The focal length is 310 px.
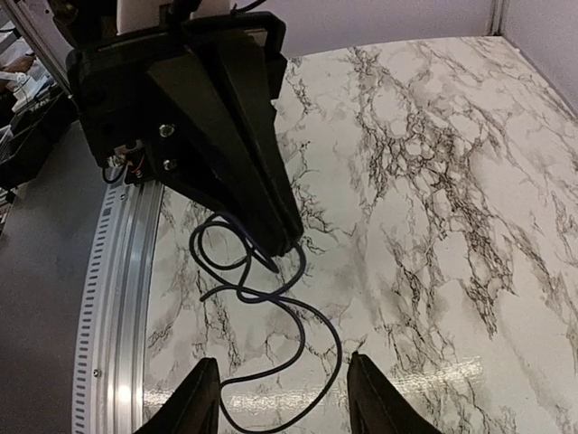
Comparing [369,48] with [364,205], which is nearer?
[364,205]

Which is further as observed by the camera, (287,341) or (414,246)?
(414,246)

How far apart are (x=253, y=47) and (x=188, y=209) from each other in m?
0.334

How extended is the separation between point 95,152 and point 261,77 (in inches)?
3.22

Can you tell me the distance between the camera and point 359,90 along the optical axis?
18.48 inches

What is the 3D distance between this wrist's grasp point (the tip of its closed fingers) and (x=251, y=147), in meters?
0.076

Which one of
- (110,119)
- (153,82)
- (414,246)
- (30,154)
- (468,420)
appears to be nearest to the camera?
(153,82)

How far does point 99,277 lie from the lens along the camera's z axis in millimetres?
395

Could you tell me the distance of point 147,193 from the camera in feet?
1.501

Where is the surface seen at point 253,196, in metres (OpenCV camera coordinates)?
(-0.009, -0.006, 0.099)

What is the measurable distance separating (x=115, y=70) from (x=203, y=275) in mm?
297

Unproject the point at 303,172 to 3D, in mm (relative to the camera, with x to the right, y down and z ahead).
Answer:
(29, -55, 406)

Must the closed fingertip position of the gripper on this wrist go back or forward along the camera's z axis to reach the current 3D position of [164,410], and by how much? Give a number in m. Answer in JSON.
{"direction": "back", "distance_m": 0.031}

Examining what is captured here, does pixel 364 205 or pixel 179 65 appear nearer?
pixel 179 65

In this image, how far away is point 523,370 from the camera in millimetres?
219

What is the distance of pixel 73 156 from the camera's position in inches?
23.01

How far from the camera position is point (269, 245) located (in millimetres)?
106

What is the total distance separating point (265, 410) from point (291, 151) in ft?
1.074

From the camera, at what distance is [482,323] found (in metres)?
0.257

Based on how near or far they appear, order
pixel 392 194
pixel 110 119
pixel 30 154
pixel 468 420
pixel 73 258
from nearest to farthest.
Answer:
1. pixel 110 119
2. pixel 468 420
3. pixel 392 194
4. pixel 73 258
5. pixel 30 154

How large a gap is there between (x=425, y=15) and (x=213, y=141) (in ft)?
2.261

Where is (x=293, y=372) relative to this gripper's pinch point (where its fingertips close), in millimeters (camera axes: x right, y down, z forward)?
(11, 103, 187)

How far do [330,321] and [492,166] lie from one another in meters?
0.290

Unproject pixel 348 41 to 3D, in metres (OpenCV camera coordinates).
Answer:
(0.144, -0.376, 0.596)

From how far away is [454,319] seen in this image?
0.879 ft

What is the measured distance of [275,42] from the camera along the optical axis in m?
0.139

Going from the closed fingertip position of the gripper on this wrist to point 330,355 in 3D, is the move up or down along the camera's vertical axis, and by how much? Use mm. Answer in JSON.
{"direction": "down", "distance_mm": 86}
